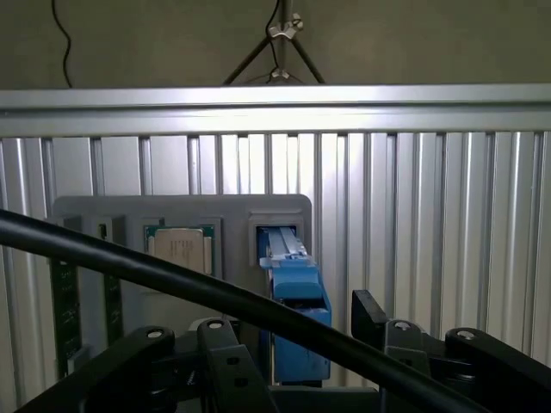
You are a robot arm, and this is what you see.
From where this photo was taken, how far away is the surface at (89, 33)? Answer: 1069 mm
From this vantage point, how far off is the surface at (431, 42)? Answer: 1110 mm
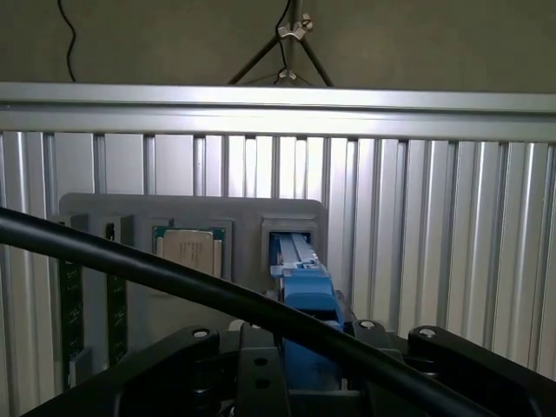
From where this photo was taken, how far away is the surface at (147, 208)? Answer: 262 mm
From this vantage point, how far off is the surface at (204, 18)? Answer: 1069 mm
